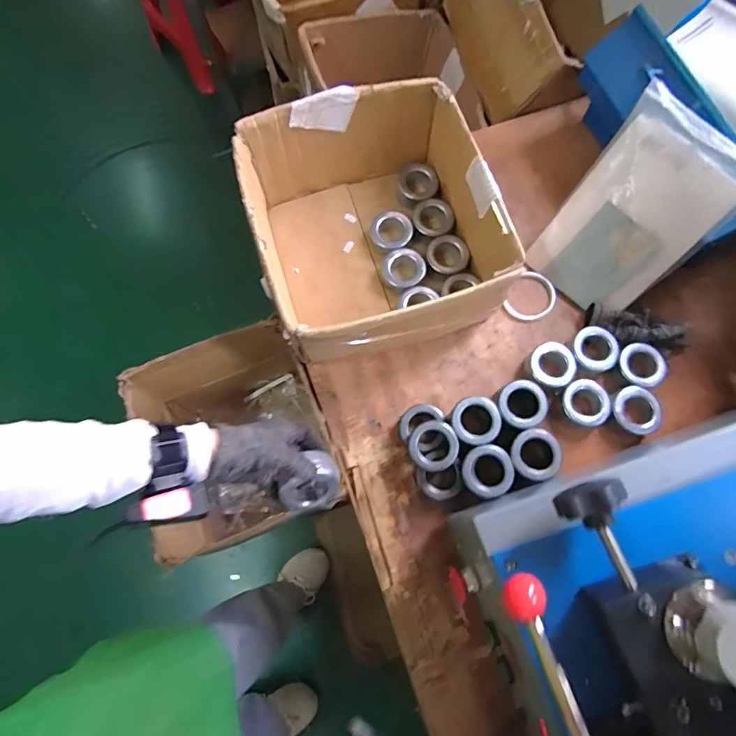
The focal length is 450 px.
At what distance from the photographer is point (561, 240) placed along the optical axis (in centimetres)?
71.0

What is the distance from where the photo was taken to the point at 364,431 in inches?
27.37

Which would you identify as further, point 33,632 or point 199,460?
point 33,632

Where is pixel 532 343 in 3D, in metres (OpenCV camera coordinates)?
(0.263, -0.039, 0.721)

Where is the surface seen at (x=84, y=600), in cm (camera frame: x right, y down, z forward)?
(-69.9, 57.5, 111.4)

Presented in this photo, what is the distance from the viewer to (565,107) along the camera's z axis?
83.9 cm

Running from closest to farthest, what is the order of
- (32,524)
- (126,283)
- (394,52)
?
(394,52)
(32,524)
(126,283)

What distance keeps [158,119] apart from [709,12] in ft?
5.29

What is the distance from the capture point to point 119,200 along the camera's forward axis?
6.057 ft

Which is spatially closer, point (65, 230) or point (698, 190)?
point (698, 190)

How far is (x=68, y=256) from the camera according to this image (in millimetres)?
1953

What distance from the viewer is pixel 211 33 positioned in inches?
60.54

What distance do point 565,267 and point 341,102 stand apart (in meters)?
0.42

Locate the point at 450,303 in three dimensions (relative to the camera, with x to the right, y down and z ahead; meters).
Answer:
(0.103, -0.081, 0.563)

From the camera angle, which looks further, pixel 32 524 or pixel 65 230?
pixel 65 230

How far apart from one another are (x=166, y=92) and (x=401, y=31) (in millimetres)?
1008

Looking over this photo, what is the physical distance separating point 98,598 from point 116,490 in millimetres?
975

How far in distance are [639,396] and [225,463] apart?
58.2 centimetres

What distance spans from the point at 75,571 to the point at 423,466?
102.7 cm

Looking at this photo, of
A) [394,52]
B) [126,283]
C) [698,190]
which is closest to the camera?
[698,190]

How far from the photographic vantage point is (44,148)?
1695 millimetres

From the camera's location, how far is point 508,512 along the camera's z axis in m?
0.48

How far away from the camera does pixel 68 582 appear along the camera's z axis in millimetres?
1114
